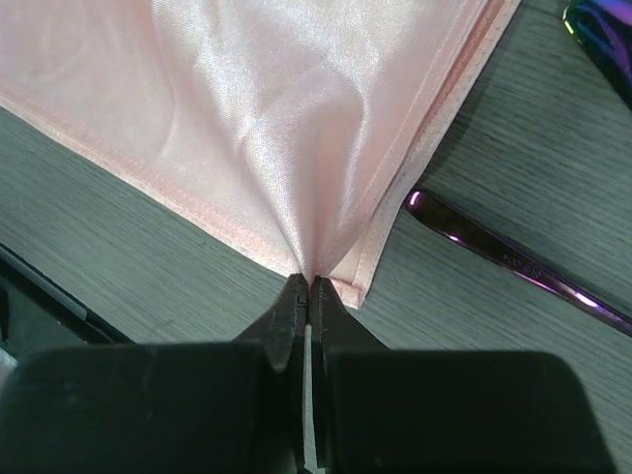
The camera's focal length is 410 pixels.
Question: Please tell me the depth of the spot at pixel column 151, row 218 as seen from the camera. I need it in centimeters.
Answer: roughly 22.3 cm

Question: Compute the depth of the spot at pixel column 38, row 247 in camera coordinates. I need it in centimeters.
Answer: roughly 29.2 cm

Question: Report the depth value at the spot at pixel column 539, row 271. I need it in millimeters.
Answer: roughly 139 mm

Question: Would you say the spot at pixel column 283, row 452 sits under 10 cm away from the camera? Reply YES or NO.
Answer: YES

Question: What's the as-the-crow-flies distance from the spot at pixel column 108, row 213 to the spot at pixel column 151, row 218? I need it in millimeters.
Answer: roughly 36 mm

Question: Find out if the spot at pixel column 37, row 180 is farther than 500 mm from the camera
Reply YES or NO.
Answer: NO

